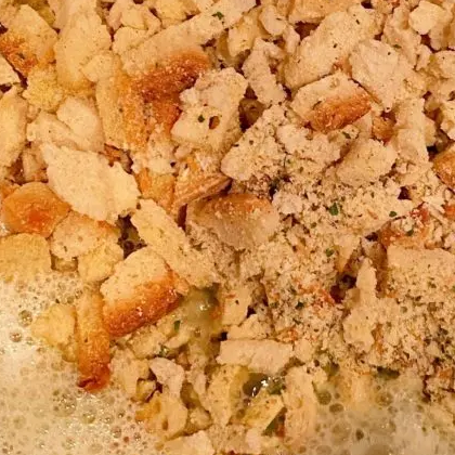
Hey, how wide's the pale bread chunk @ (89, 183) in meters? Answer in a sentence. Edge to edge, the pale bread chunk @ (89, 183) spans 0.010 m.
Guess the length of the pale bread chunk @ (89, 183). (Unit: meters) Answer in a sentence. The longest measurement of the pale bread chunk @ (89, 183) is around 0.018 m.
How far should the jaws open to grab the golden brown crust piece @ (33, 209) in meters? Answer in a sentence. The width across the golden brown crust piece @ (33, 209) works out to 0.009 m.
